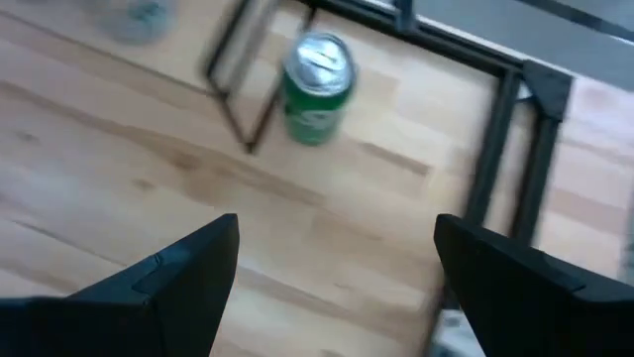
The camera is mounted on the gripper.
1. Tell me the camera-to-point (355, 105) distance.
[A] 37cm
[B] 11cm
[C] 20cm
A
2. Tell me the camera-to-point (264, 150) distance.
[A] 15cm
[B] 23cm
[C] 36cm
C
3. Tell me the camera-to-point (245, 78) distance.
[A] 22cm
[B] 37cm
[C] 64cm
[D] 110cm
B
